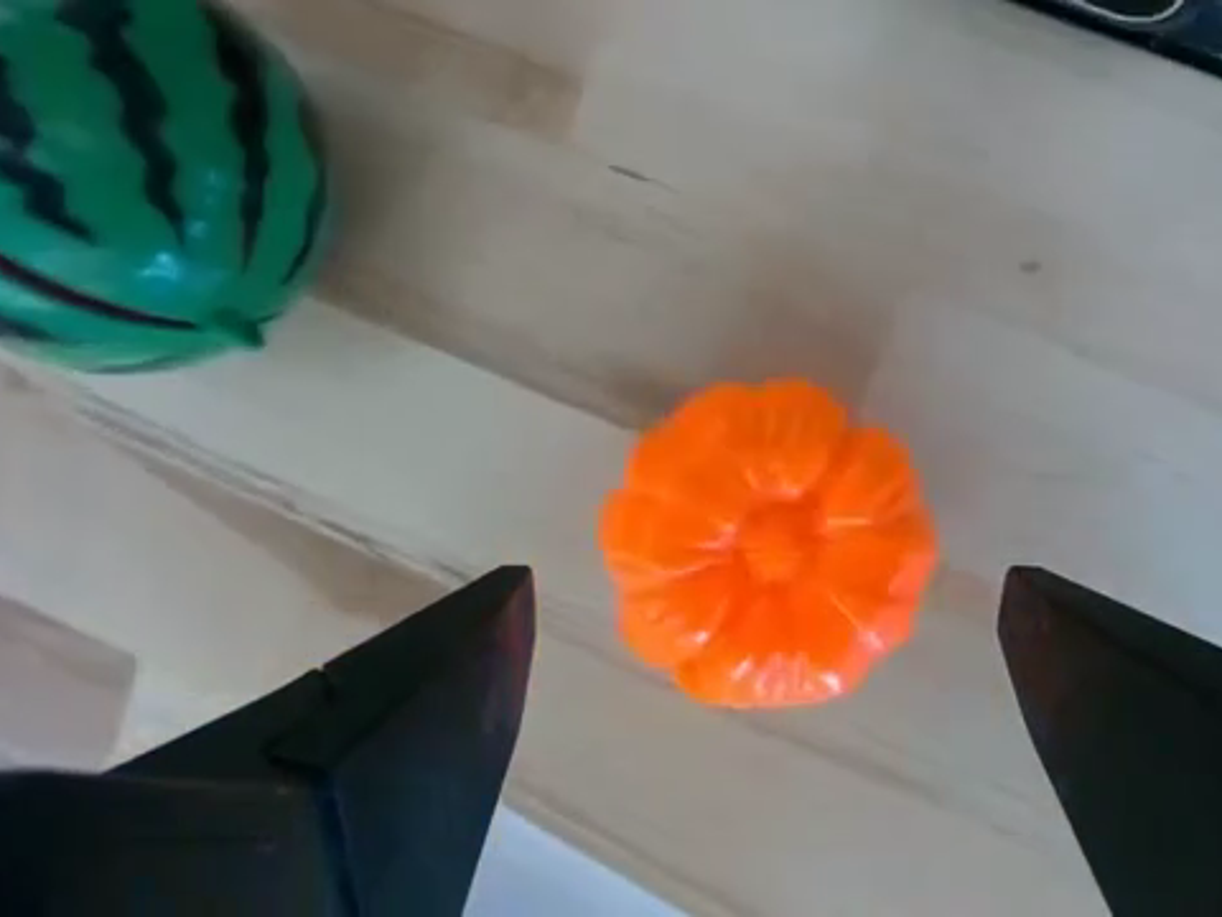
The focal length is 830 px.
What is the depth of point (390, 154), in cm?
15.2
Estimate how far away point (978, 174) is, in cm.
14.1
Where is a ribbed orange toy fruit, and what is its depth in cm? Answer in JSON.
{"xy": [770, 546], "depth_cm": 12.5}
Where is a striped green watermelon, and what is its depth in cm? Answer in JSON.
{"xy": [108, 166], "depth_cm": 11.0}
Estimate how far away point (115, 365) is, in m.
0.129
